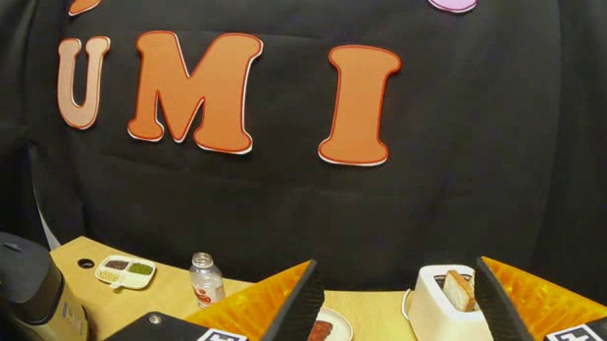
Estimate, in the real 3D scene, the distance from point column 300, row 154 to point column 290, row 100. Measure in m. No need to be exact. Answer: Straight line: 0.14 metres.
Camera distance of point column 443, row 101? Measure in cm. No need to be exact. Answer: It's about 69 centimetres away.
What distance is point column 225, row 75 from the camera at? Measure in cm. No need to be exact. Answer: 71 centimetres or so.
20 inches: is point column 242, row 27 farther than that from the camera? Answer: Yep
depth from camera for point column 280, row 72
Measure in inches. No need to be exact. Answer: About 28 inches from the camera.
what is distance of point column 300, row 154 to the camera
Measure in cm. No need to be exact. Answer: Its depth is about 74 centimetres.
